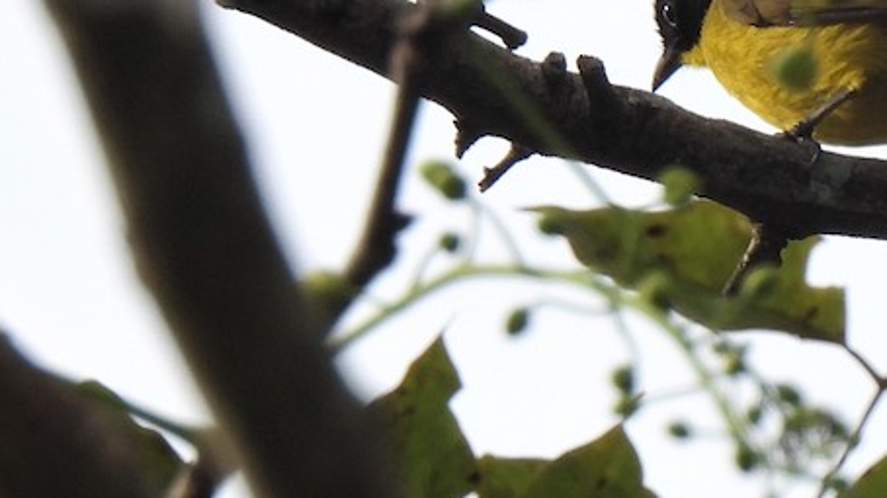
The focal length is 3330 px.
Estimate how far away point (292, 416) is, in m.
0.591
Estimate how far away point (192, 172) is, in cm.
56.9
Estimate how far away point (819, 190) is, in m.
0.966
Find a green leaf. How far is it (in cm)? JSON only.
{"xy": [702, 268], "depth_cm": 96.8}
